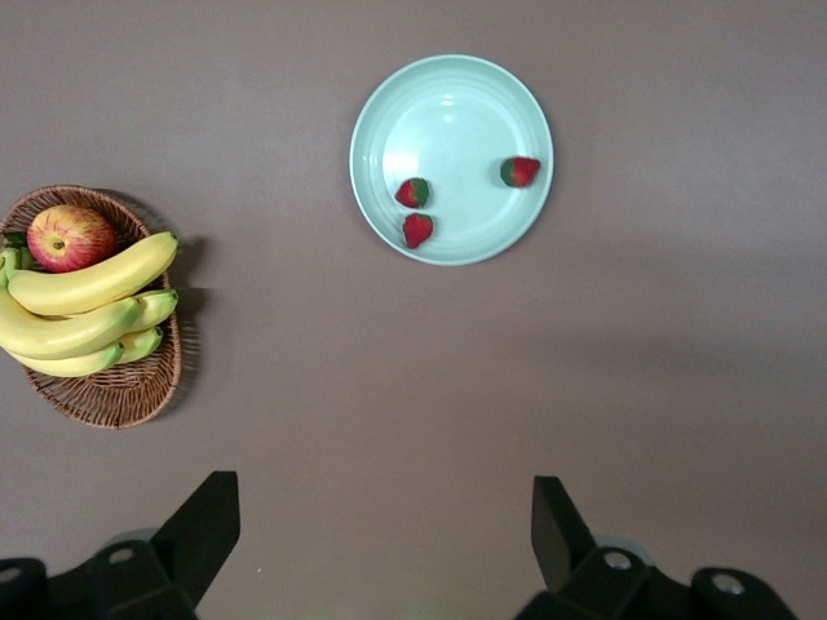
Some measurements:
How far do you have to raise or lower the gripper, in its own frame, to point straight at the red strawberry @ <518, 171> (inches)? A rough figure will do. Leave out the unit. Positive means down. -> -7
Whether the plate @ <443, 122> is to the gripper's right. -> yes
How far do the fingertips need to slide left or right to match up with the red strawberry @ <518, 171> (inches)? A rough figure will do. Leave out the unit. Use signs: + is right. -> +4
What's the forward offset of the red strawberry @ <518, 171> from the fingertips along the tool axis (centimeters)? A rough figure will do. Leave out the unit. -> 33
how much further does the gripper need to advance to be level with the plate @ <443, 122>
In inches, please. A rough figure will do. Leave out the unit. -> 14
